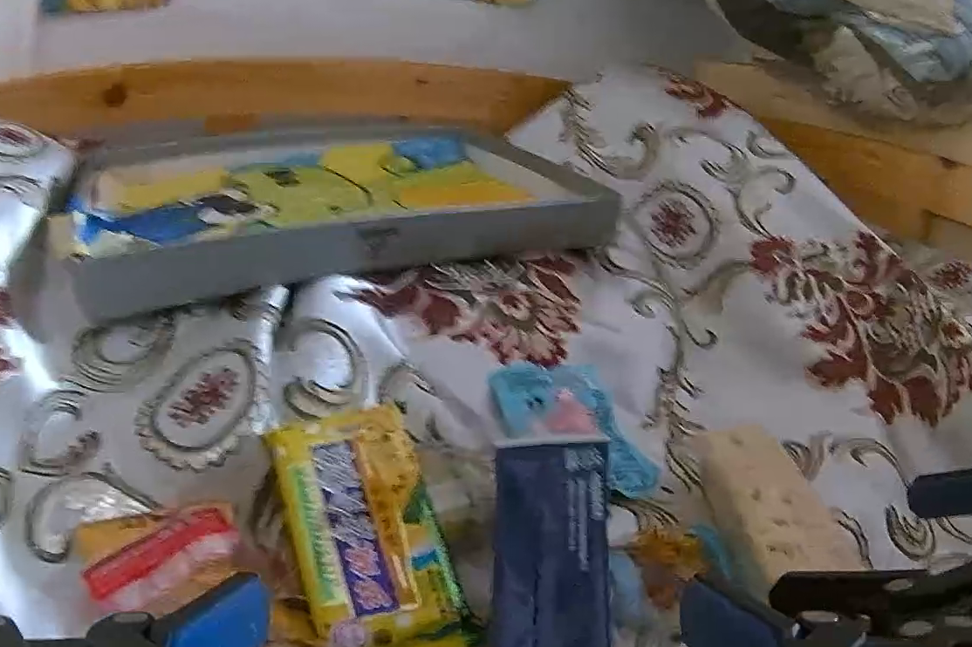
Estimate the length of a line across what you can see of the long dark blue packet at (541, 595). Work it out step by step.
Physical size ≈ 3.5 cm
Edges: (494, 595), (608, 595)
Size in the image = 608 − 494 = 114 px
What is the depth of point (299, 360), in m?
0.297
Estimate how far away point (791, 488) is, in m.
0.234
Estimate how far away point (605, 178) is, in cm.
49.3
